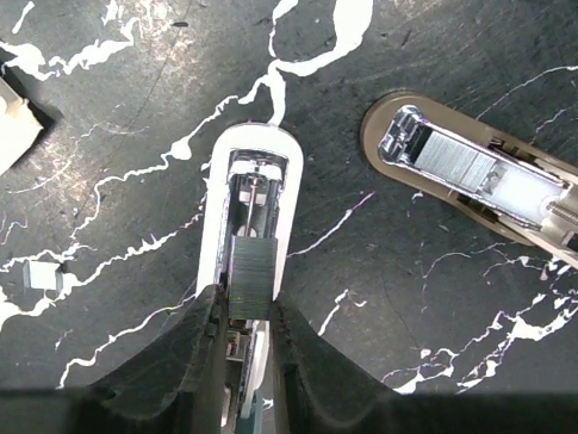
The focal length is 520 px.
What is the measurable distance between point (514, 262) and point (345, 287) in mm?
63

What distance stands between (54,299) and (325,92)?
127mm

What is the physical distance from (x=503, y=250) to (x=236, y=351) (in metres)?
0.104

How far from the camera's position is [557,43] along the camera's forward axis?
168 mm

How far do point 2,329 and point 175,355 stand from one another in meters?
0.143

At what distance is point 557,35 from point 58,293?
19.4 centimetres

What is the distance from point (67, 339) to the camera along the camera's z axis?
0.199 m

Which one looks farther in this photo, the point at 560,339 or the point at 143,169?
the point at 560,339

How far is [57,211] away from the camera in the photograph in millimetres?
180

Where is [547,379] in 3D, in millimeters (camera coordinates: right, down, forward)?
(105, 66, 214)

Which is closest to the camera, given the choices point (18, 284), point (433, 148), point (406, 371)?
point (433, 148)

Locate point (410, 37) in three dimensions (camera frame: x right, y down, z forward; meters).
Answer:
(0.038, -0.056, 0.165)

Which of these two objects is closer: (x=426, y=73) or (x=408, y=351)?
(x=426, y=73)

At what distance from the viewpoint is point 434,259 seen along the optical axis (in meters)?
0.193

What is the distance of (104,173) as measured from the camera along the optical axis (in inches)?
6.92

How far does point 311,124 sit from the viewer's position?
17.3 centimetres

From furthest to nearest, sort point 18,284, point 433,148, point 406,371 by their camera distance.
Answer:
point 406,371 > point 18,284 > point 433,148

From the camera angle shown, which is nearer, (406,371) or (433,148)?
(433,148)

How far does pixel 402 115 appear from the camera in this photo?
16.4cm

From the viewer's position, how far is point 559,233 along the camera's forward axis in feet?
0.530

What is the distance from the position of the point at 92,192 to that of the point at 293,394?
0.131m

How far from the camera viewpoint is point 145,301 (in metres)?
0.194

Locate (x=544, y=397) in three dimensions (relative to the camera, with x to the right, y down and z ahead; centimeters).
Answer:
(1.7, 1.2, 3.4)
